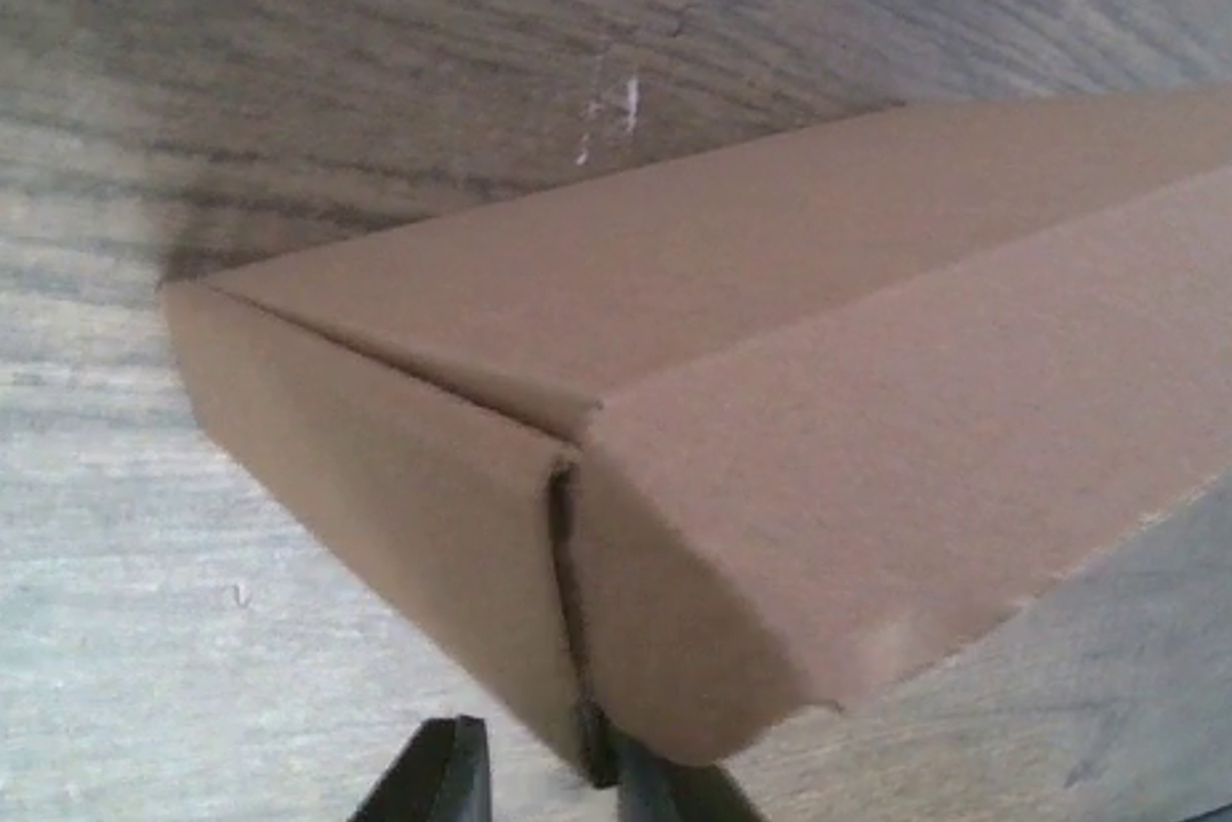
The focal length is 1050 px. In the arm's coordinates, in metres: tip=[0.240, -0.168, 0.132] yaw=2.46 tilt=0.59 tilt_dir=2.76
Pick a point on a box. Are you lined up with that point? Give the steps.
Box: at (701, 440)
Spot straight below the gripper: (540, 760)
Offset right in the picture: about 0.013 m
Offset up in the picture: about 0.031 m
Picture right, in the arm's axes = (cos(yaw), sin(yaw)) = (cos(2.46), sin(2.46)) = (-0.777, 0.630)
Picture up, in the arm's axes = (-sin(yaw), cos(yaw)) = (-0.630, -0.777)
Move = offset right * picture right + offset up * picture up = 0.013 * (-0.777, 0.630) + 0.031 * (-0.630, -0.777) = (-0.030, -0.016) m
New position = tip + move = (0.240, -0.168) + (-0.030, -0.016) = (0.210, -0.184) m
Length of the move = sqrt((-0.030)^2 + (-0.016)^2) = 0.034 m
Lined up (within 0.02 m)? 0.034 >= 0.02, so no
